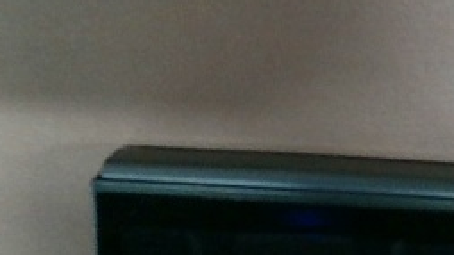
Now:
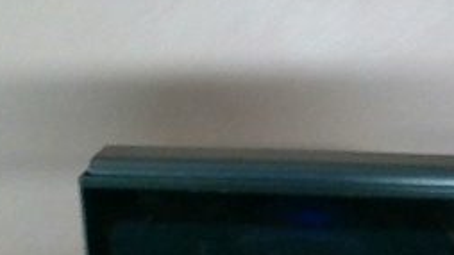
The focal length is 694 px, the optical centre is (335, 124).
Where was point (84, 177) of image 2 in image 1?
moved
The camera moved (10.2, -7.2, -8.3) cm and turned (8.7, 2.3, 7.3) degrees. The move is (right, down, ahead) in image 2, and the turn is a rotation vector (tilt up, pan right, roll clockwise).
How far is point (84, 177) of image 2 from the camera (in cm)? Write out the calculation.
In image 1: it moved, so can't triangulate
Estimated depth ≈ 12.6 cm
